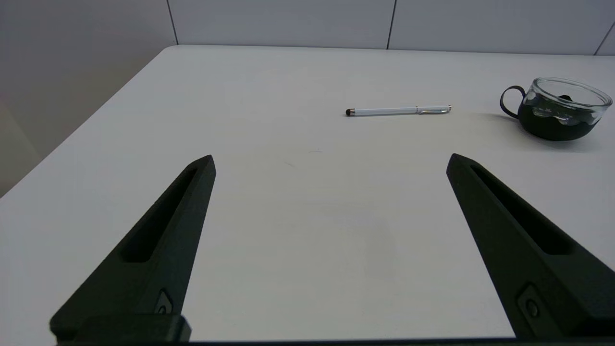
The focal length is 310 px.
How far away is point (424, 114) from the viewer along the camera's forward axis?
1.314 ft

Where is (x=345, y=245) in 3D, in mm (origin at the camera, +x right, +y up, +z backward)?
(26, -52, -237)

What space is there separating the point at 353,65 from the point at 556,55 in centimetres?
41.3

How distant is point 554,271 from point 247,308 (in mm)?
172

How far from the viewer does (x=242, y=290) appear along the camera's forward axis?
0.21 meters

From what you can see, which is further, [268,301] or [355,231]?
[355,231]

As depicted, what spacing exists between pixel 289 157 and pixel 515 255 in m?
0.25

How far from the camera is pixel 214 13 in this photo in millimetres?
551

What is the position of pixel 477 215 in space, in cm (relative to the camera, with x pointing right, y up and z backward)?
(5.5, -1.3, -10.4)

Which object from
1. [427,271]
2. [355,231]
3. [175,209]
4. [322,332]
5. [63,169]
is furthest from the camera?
[63,169]

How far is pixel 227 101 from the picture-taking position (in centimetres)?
41.6

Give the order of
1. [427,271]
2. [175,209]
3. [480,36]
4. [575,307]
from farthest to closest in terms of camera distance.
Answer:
[480,36] > [427,271] > [175,209] > [575,307]

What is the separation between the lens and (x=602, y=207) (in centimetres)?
27.5

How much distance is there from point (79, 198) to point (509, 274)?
12.52 inches

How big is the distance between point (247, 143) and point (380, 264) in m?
0.19

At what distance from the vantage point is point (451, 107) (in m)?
0.42

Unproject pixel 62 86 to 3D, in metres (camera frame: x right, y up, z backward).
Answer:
(-0.523, 0.191, -0.641)

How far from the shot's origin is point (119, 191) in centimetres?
27.8

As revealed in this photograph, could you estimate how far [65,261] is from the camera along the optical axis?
8.69 inches

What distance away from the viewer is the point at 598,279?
6.8cm

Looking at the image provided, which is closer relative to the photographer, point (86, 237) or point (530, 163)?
point (86, 237)

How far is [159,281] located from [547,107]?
40.7cm

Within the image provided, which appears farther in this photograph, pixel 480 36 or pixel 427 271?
pixel 480 36
